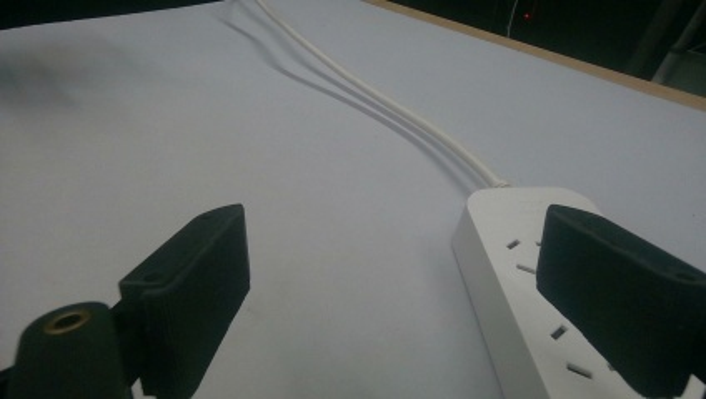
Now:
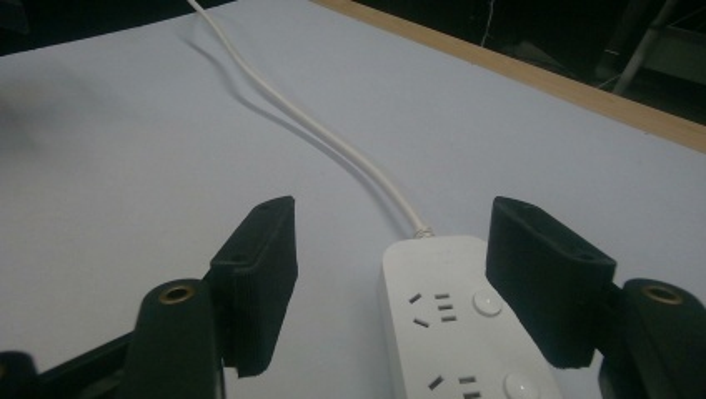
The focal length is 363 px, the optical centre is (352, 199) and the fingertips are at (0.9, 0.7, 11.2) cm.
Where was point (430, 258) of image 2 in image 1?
[521, 206]
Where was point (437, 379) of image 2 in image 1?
[559, 329]
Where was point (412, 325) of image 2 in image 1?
[515, 271]
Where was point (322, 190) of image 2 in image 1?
[376, 152]
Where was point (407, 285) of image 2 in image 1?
[501, 231]
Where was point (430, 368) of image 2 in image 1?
[548, 317]
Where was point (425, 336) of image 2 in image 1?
[534, 283]
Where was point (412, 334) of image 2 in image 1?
[518, 281]
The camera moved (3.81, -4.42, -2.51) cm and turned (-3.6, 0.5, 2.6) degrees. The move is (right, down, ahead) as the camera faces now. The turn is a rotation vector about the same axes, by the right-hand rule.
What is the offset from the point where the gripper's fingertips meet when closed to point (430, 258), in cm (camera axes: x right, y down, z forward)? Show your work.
Match in image 1: (521, 206)
Lens distortion: small
Corrected for the turn = (521, 206) rotated by (3.6, -0.5, -2.6) degrees = (517, 176)
Parallax in x = 517 - 430 = 87 px
Pixels from centre = 517 - 352 = 165 px
Depth = (focal length · move right - pixels from centre · move ahead) / parallax = (363 · 3.81 - 165 · (-2.51)) / 87 = (1383.03 - (-414.15)) / 87 = 1797.18 / 87 = 20.7 cm
Right of the camera = (x - centre x) · depth / focal length = (430 - 352) · 20.7 / 363 = 4.4 cm
Down from the camera = (y - centre y) · depth / focal length = (258 - 199) · 20.7 / 363 = 3.4 cm
From the fingertips = (right, down, depth) - fingertips = (4.4, 3.4, 20.7) - (0.9, 0.7, 11.2) = (3.5, 2.7, 9.5) cm
Is that point where the fingertips would close? no
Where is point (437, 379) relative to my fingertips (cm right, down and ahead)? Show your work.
Match in image 1: (559, 329)
Lens distortion: small
Corrected for the turn = (559, 329) rotated by (3.6, -0.5, -2.6) degrees = (556, 294)
Parallax in x = 556 - 437 = 119 px
Pixels from centre = 556 - 352 = 204 px
Depth = (focal length · move right - pixels from centre · move ahead) / parallax = (363 · 3.81 - 204 · (-2.51)) / 119 = (1383.03 - (-512.04)) / 119 = 1895.07 / 119 = 15.9 cm
Right of the camera = (x - centre x) · depth / focal length = (437 - 352) · 15.9 / 363 = 3.7 cm
Down from the camera = (y - centre y) · depth / focal length = (379 - 199) · 15.9 / 363 = 7.9 cm
From the fingertips = (right, down, depth) - fingertips = (3.7, 7.9, 15.9) - (0.9, 0.7, 11.2) = (2.8, 7.2, 4.7) cm
Is that point where the fingertips would close? no
